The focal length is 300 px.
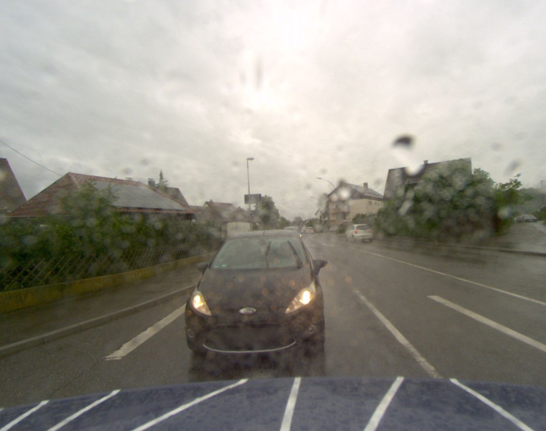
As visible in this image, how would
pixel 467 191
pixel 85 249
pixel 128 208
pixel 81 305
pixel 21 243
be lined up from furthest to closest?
pixel 467 191 > pixel 128 208 > pixel 85 249 > pixel 81 305 > pixel 21 243

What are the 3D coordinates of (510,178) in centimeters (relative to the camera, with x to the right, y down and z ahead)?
(3047, -475, 3631)

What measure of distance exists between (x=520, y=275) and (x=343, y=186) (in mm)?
62711

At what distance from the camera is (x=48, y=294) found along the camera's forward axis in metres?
6.77

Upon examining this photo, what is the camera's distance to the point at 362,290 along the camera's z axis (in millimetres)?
7210

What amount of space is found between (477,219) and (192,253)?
18436 millimetres

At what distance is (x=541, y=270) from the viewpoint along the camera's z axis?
8681 millimetres

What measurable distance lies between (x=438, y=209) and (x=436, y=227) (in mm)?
1481

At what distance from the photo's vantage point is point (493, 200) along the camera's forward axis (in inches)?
743

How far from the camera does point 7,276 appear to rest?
20.4ft

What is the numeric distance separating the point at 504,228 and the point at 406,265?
59.0 ft

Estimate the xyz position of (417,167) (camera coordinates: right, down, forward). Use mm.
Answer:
(19615, -6492, 39289)

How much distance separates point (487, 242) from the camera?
56.2ft

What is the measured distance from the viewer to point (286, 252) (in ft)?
17.2

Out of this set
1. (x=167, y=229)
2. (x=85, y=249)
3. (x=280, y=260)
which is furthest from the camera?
(x=167, y=229)

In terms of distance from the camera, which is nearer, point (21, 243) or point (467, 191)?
point (21, 243)

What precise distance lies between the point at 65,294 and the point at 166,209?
42.1ft

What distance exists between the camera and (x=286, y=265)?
5133 mm

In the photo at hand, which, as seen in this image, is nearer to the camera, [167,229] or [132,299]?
[132,299]

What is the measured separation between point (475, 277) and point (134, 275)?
9.67 meters

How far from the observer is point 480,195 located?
60.8ft

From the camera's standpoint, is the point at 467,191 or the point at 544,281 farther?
the point at 467,191

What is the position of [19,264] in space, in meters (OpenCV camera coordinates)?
(-5.01, 1.00, 6.51)
